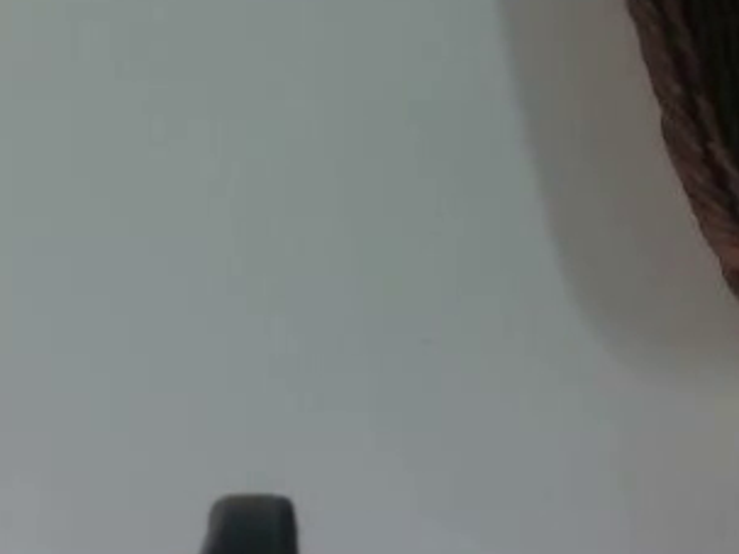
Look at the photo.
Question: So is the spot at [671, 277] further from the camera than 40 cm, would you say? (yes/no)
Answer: yes

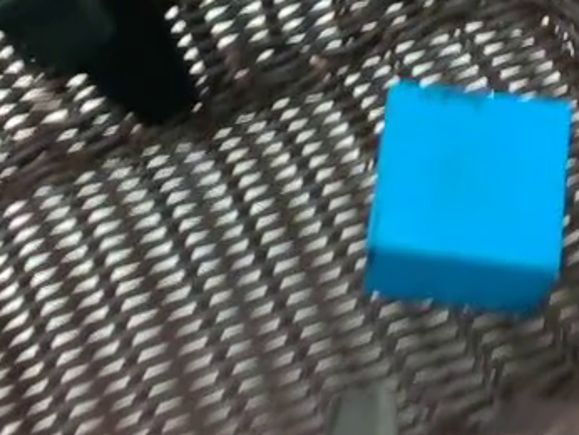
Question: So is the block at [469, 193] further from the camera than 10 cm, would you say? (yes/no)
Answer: yes

